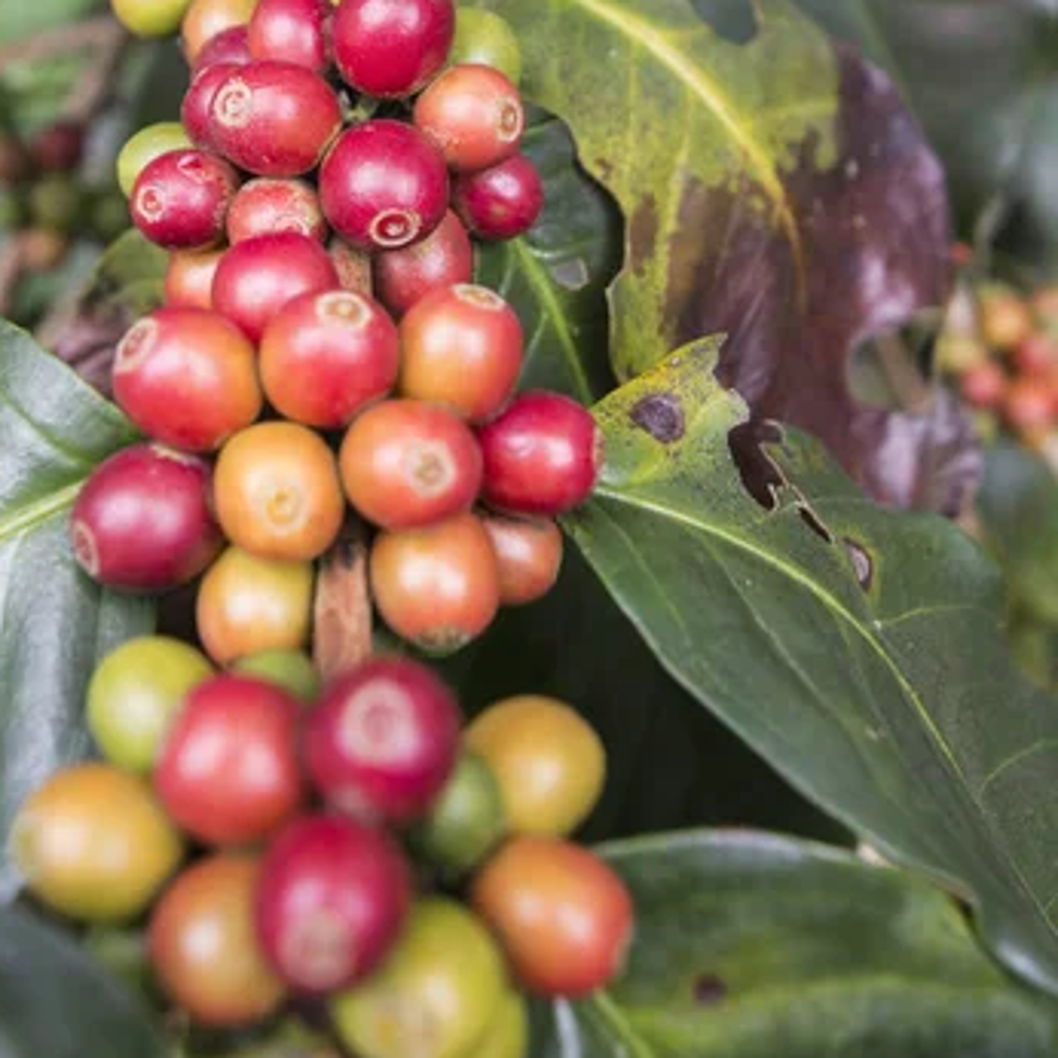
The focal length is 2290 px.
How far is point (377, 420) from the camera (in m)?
0.208
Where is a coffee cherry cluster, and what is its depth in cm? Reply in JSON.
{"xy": [337, 854], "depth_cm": 17.5}
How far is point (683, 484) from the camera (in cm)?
24.0
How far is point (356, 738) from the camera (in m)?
0.181
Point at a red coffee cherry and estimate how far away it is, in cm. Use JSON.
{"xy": [331, 900], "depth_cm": 17.3}
